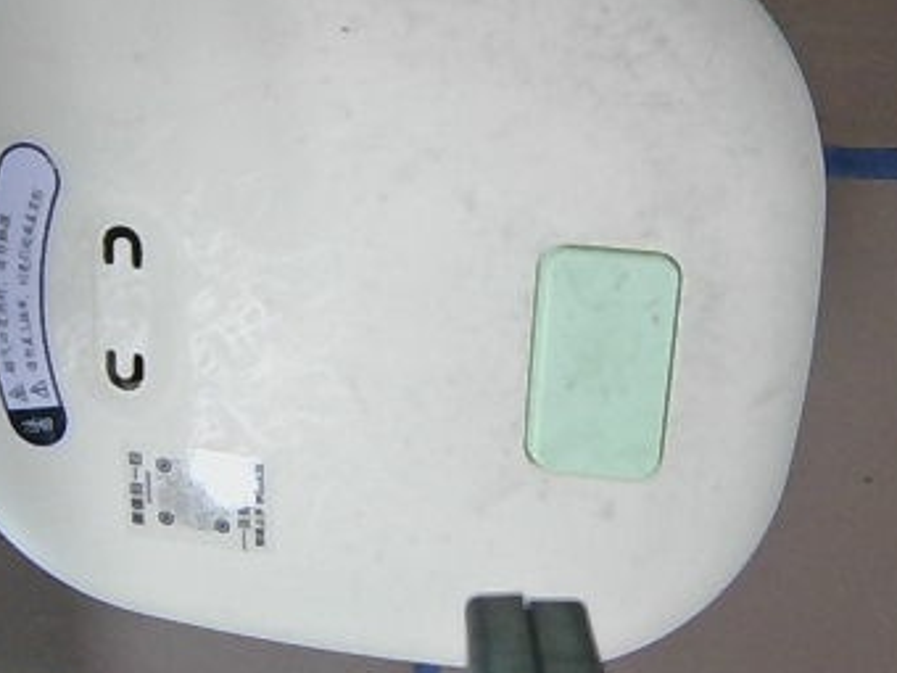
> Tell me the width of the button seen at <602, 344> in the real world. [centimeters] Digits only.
2.6
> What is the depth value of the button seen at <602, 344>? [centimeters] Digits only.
22.3
